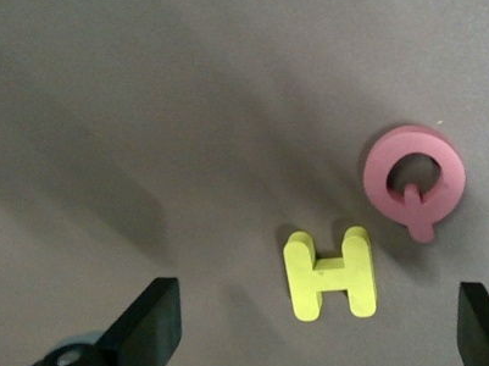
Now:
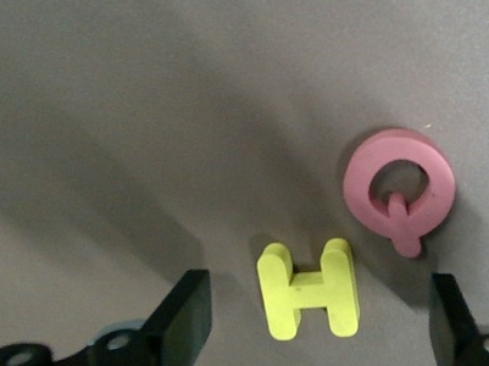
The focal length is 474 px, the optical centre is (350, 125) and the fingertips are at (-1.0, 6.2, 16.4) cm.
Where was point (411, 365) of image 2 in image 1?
[424, 344]
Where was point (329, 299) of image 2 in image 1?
[350, 282]
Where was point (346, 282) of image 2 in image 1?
[366, 266]
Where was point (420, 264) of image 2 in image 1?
[432, 248]
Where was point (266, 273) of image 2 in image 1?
[291, 259]
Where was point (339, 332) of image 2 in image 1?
[358, 313]
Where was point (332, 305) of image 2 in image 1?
[352, 288]
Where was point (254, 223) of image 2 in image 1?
[279, 212]
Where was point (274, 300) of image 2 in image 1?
[299, 284]
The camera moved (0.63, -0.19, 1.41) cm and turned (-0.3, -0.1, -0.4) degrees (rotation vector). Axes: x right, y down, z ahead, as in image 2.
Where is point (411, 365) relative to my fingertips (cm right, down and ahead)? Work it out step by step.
Same point in image 1: (424, 344)
Lens distortion: small
Corrected for the turn = (424, 344) rotated by (0.3, 0.1, 0.4) degrees = (423, 342)
Shift in y = 342 - 365 = -23 px
Pixels from centre = 342 - 125 = 217 px
Depth = (focal length · move down - pixels from centre · move ahead) / shift = (474 · (-0.19) - 217 · 1.41) / (-23) = (-90.06 - 305.97) / (-23) = -396.03 / (-23) = 17.2 cm
Right of the camera = (x - centre x) · depth / focal length = (411 - 350) · 17.2 / 474 = 2.2 cm
Down from the camera = (y - centre y) · depth / focal length = (365 - 125) · 17.2 / 474 = 8.7 cm
From the fingertips = (right, down, depth) - fingertips = (2.2, 8.7, 17.2) - (-1.0, 6.2, 16.4) = (3.2, 2.5, 0.8) cm
Is that point where the fingertips would close? no
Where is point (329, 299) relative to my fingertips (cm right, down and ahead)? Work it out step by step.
Same point in image 1: (350, 282)
Lens distortion: small
Corrected for the turn = (350, 282) rotated by (0.3, 0.1, 0.4) degrees = (350, 279)
Shift in x = 350 - 329 = 21 px
Pixels from centre = 350 - 350 = 0 px
Depth = (focal length · move right - pixels from centre · move ahead) / shift = (474 · 0.63 - 0 · 1.41) / 21 = (298.62 - 0) / 21 = 298.62 / 21 = 14.2 cm
Right of the camera = (x - centre x) · depth / focal length = (329 - 350) · 14.2 / 474 = -0.6 cm
Down from the camera = (y - centre y) · depth / focal length = (299 - 125) · 14.2 / 474 = 5.2 cm
From the fingertips = (right, down, depth) - fingertips = (-0.6, 5.2, 14.2) - (-1.0, 6.2, 16.4) = (0.4, -1.0, -2.2) cm
Is that point where the fingertips would close? maybe
